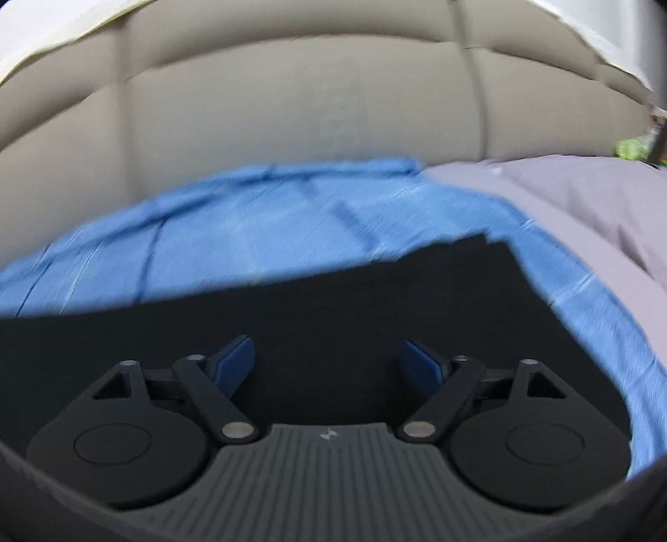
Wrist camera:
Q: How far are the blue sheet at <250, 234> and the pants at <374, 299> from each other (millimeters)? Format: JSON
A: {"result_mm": 171}
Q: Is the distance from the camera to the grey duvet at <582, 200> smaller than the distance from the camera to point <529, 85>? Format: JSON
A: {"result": true}
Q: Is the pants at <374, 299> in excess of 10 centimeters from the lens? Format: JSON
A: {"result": true}
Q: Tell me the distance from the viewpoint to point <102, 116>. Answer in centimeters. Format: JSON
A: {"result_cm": 38.8}
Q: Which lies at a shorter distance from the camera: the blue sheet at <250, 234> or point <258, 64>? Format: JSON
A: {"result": "blue sheet at <250, 234>"}
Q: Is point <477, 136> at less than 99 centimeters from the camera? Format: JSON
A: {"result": true}
